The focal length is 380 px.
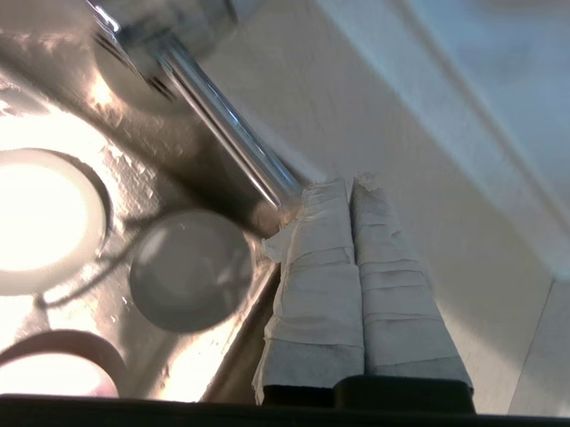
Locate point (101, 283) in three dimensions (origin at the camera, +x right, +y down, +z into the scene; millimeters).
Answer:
(-182, 70, 391)

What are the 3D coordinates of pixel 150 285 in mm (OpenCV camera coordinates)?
(-141, 76, 413)

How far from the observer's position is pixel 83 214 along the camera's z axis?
1.254 feet

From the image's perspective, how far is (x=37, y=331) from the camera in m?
0.365

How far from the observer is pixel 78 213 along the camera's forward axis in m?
0.380

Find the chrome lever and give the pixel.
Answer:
[224,118]

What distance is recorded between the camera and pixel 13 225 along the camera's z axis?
357 millimetres

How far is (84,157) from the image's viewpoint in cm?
38.2

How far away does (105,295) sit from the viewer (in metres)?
0.392

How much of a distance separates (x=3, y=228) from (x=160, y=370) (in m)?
0.204

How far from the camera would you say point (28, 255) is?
362 mm

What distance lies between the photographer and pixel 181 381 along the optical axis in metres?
0.422

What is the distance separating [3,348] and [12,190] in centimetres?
14.1
